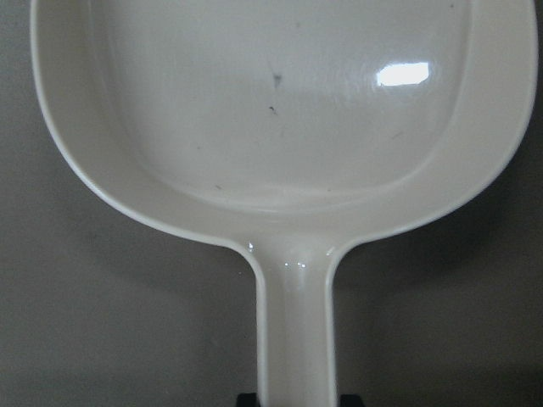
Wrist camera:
lens-to-spot at pixel (x=328, y=19) distance:
201 millimeters
deeper object, the spot at pixel (x=220, y=178) vs the spot at pixel (x=242, y=225):
the spot at pixel (x=220, y=178)
the spot at pixel (x=271, y=282) distance to camera:
152 millimeters
camera depth of the spot at pixel (x=456, y=53):
201 millimeters
estimated depth of the spot at pixel (x=521, y=207):
232 millimeters
